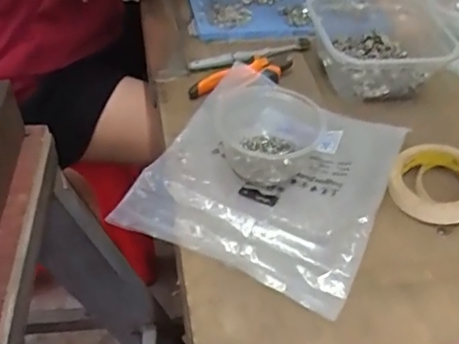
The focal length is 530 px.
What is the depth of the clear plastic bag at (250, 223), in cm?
56.9
